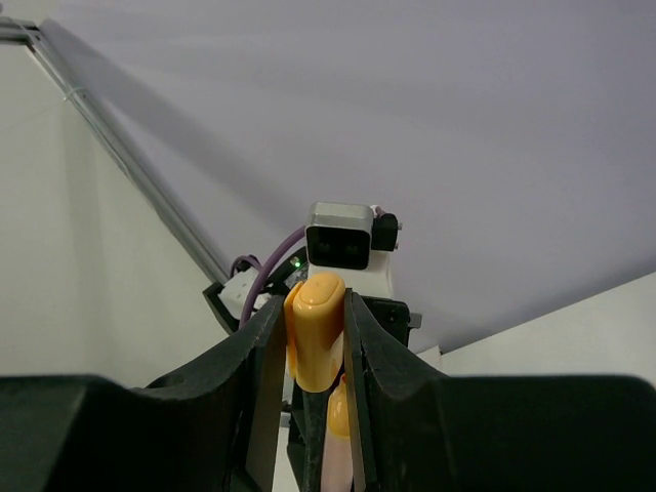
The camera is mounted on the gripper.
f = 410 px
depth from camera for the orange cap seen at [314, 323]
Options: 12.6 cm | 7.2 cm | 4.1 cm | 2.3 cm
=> 12.6 cm
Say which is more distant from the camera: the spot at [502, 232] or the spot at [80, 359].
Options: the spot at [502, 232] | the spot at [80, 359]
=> the spot at [80, 359]
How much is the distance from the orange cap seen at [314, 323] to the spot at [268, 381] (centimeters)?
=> 3.0 cm
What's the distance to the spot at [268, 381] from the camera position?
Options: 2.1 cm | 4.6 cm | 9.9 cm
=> 9.9 cm
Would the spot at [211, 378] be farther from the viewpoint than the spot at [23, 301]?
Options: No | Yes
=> No
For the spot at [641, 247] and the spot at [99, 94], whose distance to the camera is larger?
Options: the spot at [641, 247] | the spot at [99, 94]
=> the spot at [99, 94]
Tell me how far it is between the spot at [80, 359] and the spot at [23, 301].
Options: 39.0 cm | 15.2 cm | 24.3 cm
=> 15.2 cm
